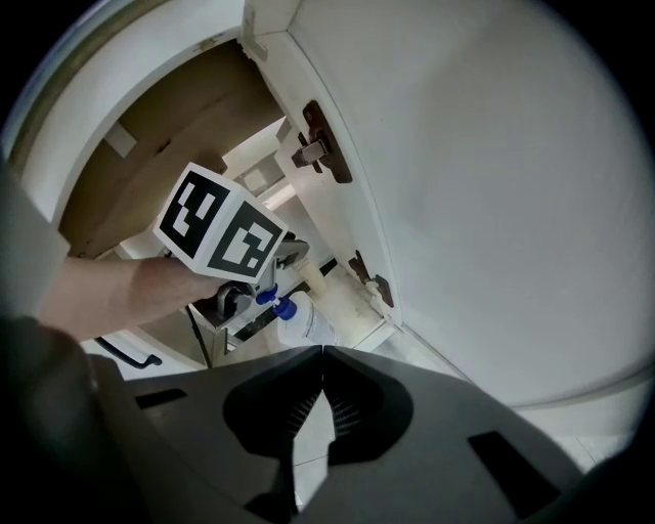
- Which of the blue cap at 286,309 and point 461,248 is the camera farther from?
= blue cap at 286,309
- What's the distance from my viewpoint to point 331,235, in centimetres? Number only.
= 32.5
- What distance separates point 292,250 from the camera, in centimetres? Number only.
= 20.6
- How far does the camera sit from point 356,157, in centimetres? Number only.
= 8.8
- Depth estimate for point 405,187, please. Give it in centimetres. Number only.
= 7.5
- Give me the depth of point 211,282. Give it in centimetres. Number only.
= 13.3
